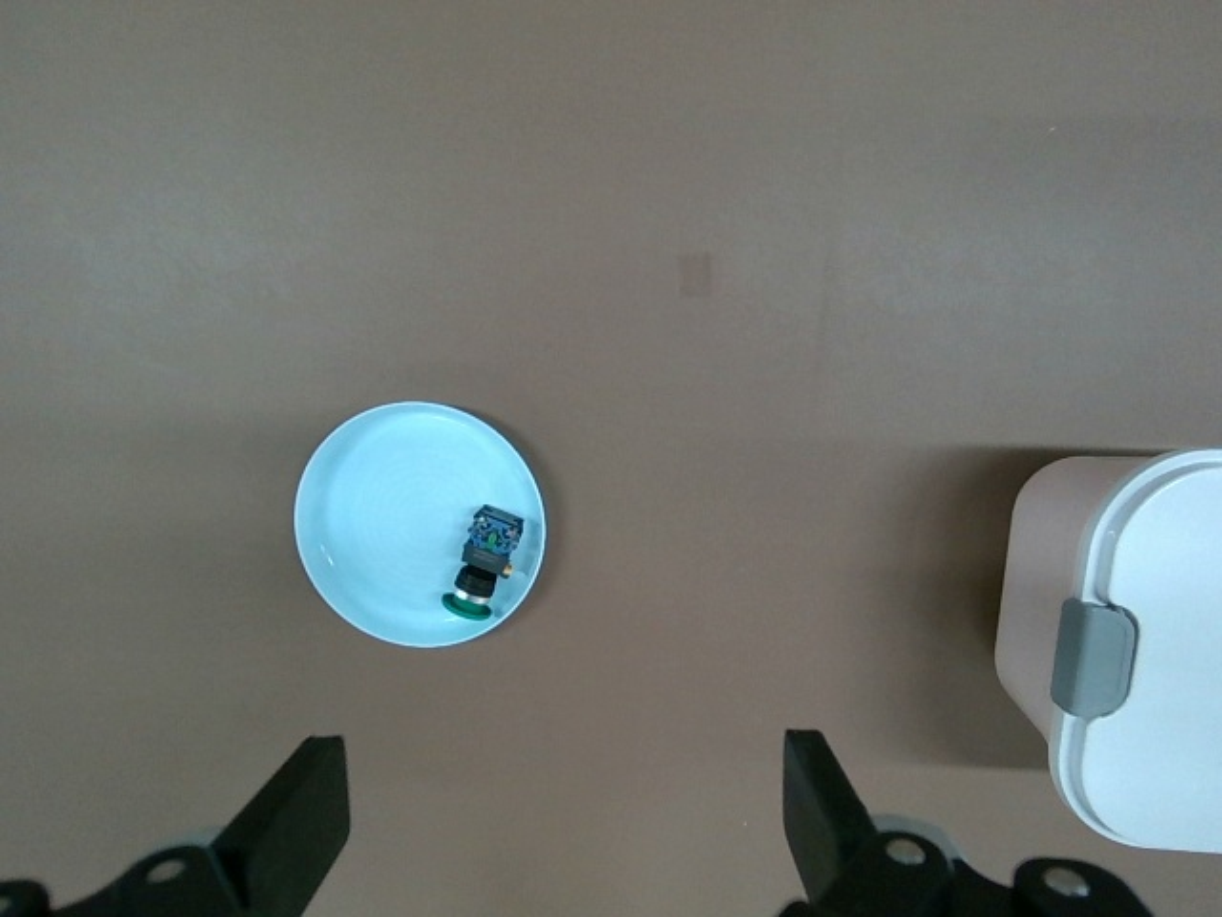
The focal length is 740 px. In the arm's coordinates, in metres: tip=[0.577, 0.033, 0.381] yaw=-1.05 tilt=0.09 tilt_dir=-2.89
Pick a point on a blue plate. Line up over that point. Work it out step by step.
Blue plate: pixel (392, 488)
Spot straight below the gripper: (616, 459)
Offset right in the image ≈ -0.167 m
Offset up in the image ≈ -0.018 m
Image right, in the arm's axes = (cos(yaw), sin(yaw)) = (cos(-1.05), sin(-1.05)) = (0.498, -0.867)
Image up, in the arm's axes = (-sin(yaw), cos(yaw)) = (0.867, 0.498)
Move = offset right * image right + offset up * image up = -0.167 * (0.498, -0.867) + (-0.018) * (0.867, 0.498) = (-0.099, 0.136) m
New position = tip + move = (0.577, 0.033) + (-0.099, 0.136) = (0.478, 0.169) m
Distance to move = sqrt((-0.099)^2 + 0.136^2) = 0.168 m
Lined up before the move (within 0.02 m)? 0.168 >= 0.02, so no
